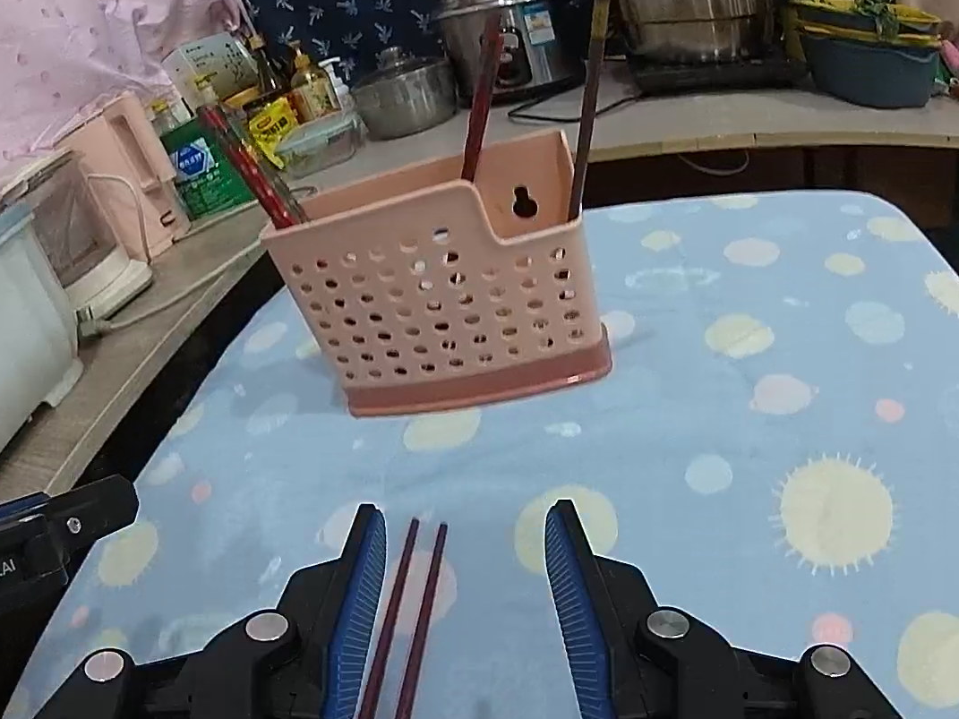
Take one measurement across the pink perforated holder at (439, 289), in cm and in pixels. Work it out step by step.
Physical span ≈ 15.9 cm
Edge pixels: (408, 166), (466, 406)
Span in pixels = √((466 − 408)² + (406 − 166)²) = 247 px
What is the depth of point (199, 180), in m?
0.75
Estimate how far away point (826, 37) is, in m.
0.52
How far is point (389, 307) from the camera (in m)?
0.33
